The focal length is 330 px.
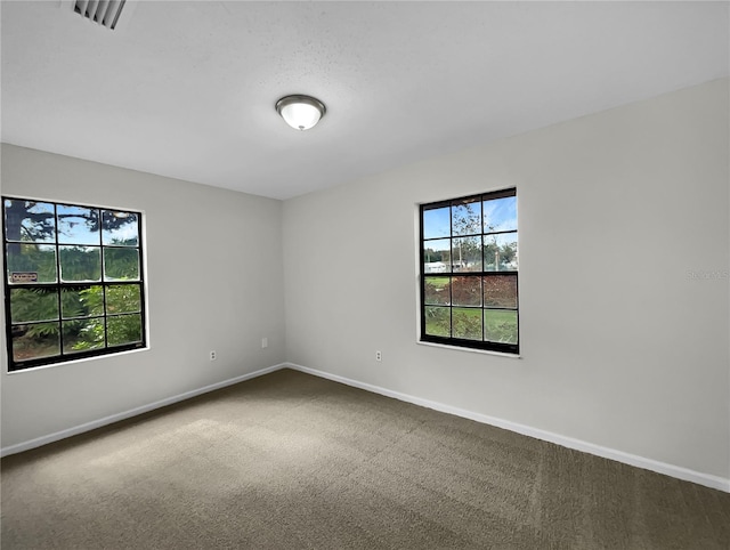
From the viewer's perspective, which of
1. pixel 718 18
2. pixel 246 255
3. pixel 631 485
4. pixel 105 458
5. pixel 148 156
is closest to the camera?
pixel 718 18

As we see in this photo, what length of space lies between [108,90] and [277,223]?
287cm

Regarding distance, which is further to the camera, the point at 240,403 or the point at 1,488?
the point at 240,403

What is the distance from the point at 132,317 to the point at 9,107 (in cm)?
203

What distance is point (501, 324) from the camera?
3025 millimetres

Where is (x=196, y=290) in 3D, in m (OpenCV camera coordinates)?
(-1.99, 0.18, 3.93)

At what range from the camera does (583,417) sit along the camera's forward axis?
2.55 metres

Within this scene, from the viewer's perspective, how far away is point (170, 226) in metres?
3.71

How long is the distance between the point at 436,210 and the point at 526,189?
91cm

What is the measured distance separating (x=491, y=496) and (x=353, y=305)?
8.04ft

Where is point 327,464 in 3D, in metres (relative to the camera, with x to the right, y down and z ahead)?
(-0.27, 1.40, 2.46)

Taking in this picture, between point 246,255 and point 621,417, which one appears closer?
point 621,417

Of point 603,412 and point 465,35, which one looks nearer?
point 465,35

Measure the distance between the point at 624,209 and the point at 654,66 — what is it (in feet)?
2.88

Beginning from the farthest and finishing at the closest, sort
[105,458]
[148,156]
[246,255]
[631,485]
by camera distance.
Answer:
[246,255], [148,156], [105,458], [631,485]

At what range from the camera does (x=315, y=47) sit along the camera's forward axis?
1702 millimetres

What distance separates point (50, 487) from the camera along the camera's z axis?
88.0 inches

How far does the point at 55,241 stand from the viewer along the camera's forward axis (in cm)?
302

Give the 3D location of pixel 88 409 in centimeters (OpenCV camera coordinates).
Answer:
(-258, 125, 311)

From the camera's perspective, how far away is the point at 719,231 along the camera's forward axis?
206 centimetres

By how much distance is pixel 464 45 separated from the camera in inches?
66.9

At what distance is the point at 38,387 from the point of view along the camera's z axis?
2852 millimetres

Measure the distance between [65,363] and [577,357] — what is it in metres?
4.38
